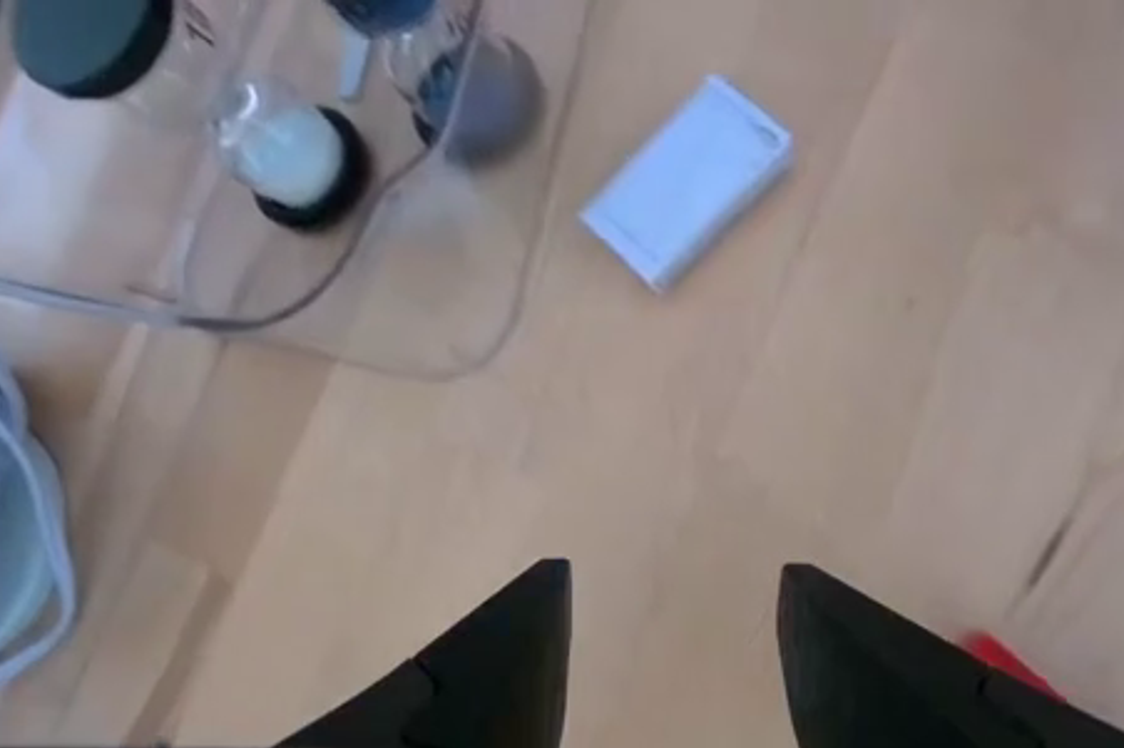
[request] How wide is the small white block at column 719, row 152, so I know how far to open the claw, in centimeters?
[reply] Approx. 3.7 cm
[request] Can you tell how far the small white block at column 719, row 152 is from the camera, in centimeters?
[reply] Approx. 24.9 cm
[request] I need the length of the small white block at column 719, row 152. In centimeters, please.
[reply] Approx. 6.2 cm
